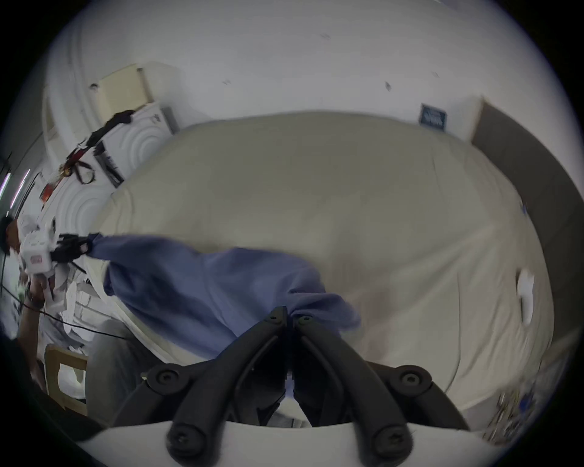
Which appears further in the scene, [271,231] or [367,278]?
[271,231]

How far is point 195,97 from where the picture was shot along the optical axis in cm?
88.8

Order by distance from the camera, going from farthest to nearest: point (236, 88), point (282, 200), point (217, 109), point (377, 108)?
point (217, 109) > point (236, 88) > point (377, 108) > point (282, 200)

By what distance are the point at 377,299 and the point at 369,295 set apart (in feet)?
0.045

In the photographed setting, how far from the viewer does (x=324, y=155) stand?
18.03 inches

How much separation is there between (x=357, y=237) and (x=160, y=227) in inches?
18.86

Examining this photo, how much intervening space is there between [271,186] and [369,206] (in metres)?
0.228

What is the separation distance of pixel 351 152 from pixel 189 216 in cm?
48.1

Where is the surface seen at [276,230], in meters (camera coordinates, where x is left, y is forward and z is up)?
(0.029, 0.323, 0.007)

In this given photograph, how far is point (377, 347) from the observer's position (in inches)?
7.36

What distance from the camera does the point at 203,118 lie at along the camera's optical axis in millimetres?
1038

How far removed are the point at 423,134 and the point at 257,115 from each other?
2.893 feet

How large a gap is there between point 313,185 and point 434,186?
12.79 inches

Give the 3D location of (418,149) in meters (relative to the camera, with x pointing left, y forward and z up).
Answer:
(-0.441, 0.454, 0.295)

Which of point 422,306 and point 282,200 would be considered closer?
point 422,306

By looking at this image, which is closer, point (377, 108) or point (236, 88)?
point (377, 108)

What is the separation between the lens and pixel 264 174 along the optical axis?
1.421 ft

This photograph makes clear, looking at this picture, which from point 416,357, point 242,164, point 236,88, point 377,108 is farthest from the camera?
point 236,88

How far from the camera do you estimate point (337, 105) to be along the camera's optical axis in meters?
0.806

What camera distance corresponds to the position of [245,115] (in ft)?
3.233

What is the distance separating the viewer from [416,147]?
0.466 metres

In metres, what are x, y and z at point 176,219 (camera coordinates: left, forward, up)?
(0.301, 0.385, 0.039)

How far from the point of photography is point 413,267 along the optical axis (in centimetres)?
24.4
